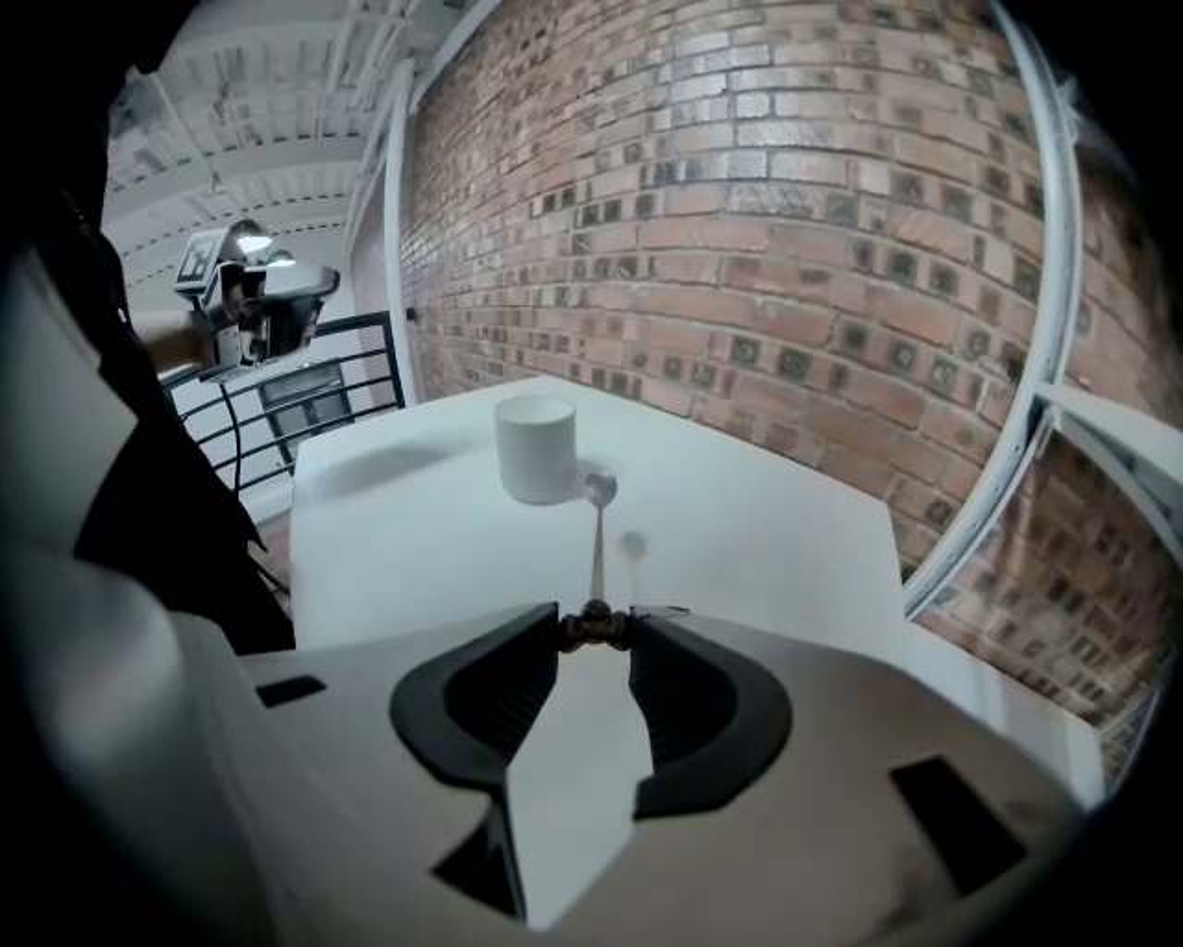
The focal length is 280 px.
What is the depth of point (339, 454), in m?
0.353
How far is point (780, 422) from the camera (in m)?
0.415
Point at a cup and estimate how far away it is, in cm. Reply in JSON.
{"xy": [536, 426], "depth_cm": 24.5}
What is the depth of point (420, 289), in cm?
130.5
